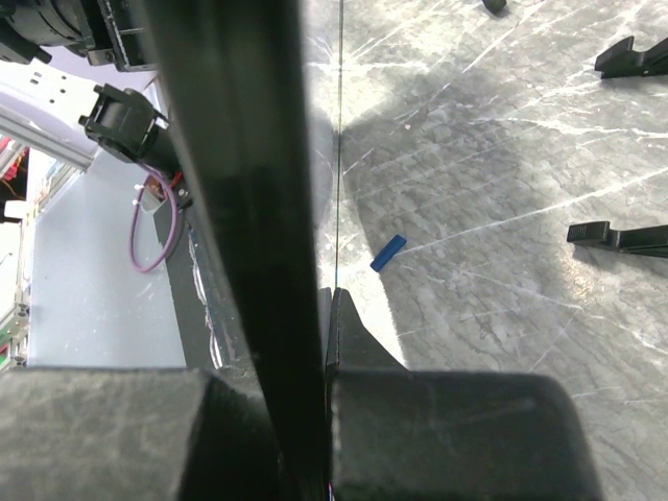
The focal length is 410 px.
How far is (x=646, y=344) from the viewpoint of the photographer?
0.872ft

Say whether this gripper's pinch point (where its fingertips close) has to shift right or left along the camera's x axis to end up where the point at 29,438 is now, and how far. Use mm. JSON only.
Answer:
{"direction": "left", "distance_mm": 19}

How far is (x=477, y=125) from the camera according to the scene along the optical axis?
389 millimetres

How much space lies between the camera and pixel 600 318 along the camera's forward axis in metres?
0.28

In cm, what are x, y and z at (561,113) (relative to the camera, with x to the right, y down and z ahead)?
(18.8, -11.6, 34.9)

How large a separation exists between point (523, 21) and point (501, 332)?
0.31 metres

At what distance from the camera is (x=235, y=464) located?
0.04 m

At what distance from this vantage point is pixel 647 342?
0.27 metres

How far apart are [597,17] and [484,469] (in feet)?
1.48

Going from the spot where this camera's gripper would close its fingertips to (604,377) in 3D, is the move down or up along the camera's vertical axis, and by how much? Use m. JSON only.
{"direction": "down", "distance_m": 0.068}

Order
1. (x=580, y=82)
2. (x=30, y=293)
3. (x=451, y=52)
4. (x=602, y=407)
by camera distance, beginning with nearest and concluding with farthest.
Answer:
(x=602, y=407)
(x=580, y=82)
(x=451, y=52)
(x=30, y=293)

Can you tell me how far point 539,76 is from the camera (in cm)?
37.2

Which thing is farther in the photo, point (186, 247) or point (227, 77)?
point (186, 247)

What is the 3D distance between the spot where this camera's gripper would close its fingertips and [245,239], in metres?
0.10

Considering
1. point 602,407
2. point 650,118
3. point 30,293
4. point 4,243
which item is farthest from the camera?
point 4,243

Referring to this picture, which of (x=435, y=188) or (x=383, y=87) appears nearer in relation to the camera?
(x=435, y=188)

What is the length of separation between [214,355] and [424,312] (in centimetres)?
25.7

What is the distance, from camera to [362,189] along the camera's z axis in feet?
1.45

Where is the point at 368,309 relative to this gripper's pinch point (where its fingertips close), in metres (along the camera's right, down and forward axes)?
(0.031, 0.039, 0.238)

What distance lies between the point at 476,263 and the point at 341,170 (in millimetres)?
194

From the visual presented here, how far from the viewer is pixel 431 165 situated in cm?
40.3

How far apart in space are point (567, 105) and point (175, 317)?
499 mm

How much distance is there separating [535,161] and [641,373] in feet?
0.59

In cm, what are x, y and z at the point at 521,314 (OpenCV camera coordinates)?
(13.8, 5.1, 31.4)

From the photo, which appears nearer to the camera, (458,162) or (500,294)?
(500,294)

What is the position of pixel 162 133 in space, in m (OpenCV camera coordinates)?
(-0.269, -0.173, 0.611)

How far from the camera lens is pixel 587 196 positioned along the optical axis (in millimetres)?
316
